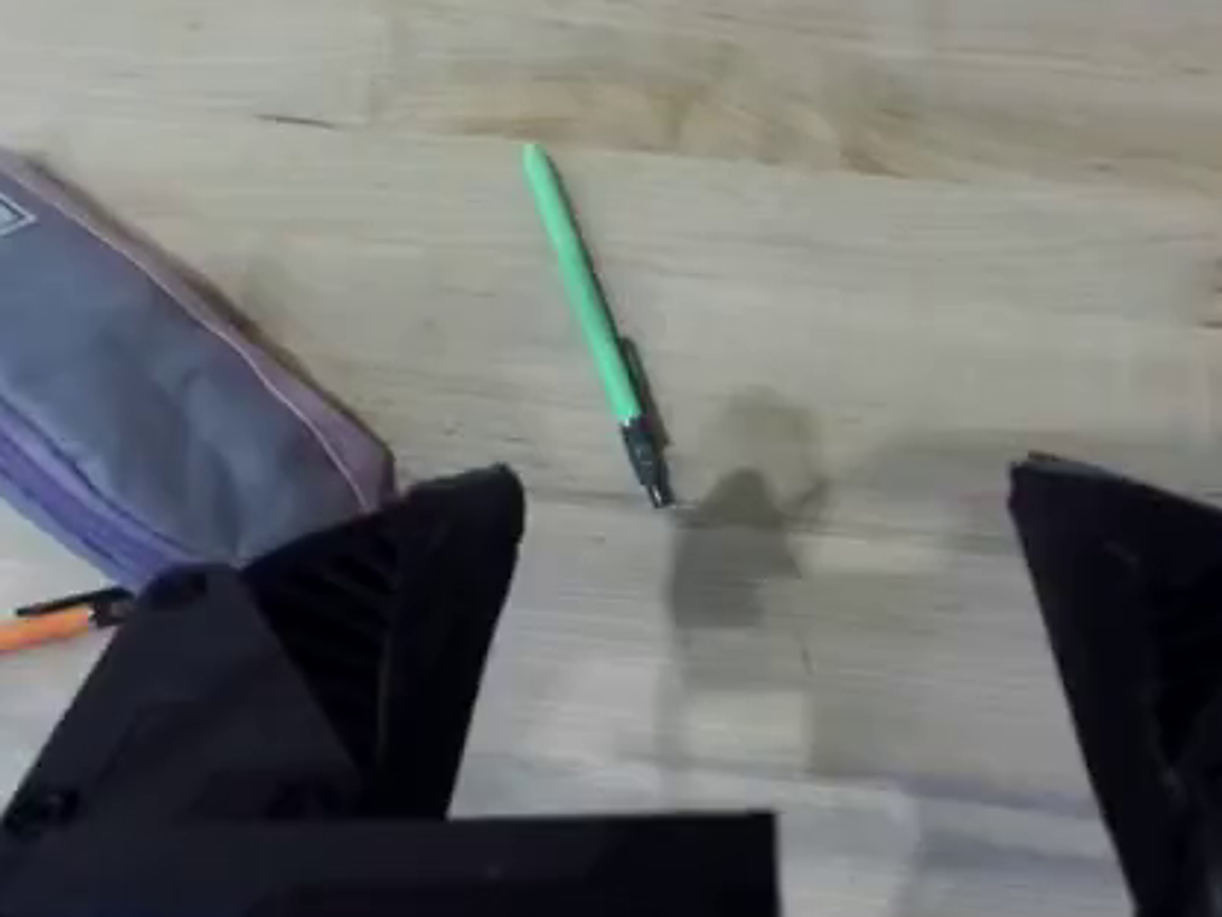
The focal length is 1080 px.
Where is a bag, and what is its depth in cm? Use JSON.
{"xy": [77, 371], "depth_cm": 33.3}
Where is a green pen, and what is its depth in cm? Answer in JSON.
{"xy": [612, 351], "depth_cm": 39.8}
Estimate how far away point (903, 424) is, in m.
0.40
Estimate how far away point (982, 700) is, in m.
0.39
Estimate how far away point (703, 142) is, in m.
0.41
